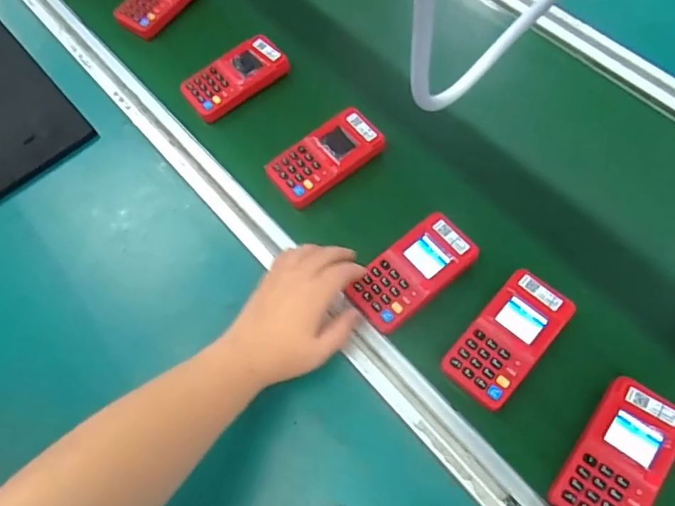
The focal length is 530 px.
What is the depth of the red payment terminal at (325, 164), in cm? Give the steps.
Opposite edges: (279, 191), (372, 123)
Actual size ≈ 12.3 cm
Size in pixels = √((372 − 279)² + (191 − 123)²) = 115 px
Depth = focal length × actual size ÷ size in pixels = 530 × 12.3 ÷ 115 = 56.7 cm
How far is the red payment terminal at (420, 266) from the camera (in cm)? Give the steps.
Opposite edges: (362, 313), (460, 230)
Actual size ≈ 12.0 cm
Size in pixels = √((460 − 362)² + (313 − 230)²) = 128 px
Depth = focal length × actual size ÷ size in pixels = 530 × 12.0 ÷ 128 = 49.7 cm
